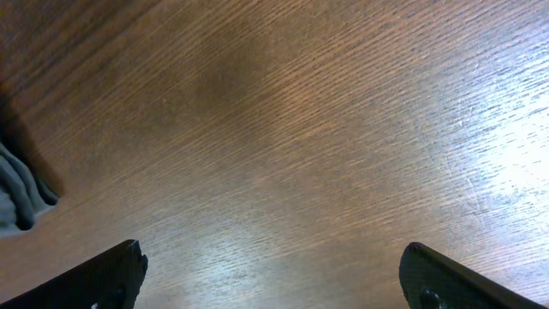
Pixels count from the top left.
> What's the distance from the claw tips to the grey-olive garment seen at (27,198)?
24.3 centimetres
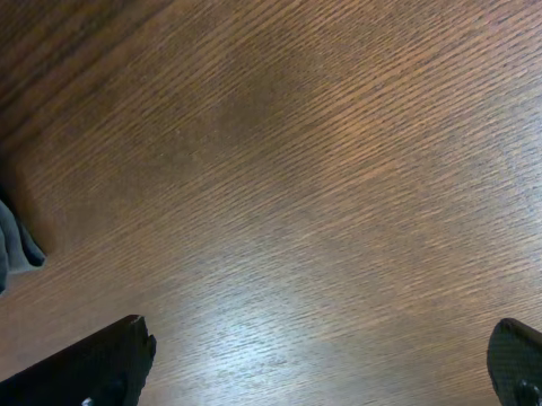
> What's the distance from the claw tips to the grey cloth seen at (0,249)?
23.6 centimetres
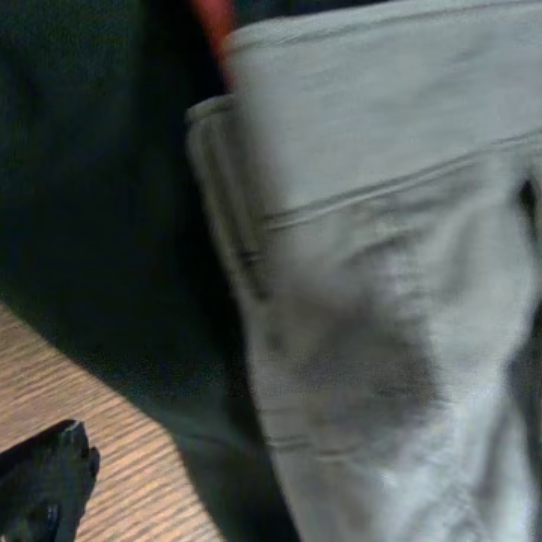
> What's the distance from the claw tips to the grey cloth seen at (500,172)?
8.2 centimetres
